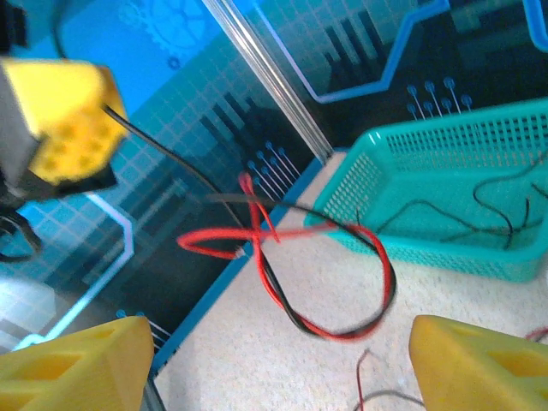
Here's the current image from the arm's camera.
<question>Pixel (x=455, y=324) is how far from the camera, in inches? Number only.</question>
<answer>3.3</answer>
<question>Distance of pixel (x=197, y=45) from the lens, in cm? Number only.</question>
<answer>75.5</answer>
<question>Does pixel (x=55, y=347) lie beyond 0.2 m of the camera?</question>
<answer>no</answer>
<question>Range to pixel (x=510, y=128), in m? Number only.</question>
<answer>0.482</answer>
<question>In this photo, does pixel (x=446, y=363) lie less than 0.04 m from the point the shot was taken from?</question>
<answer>no</answer>
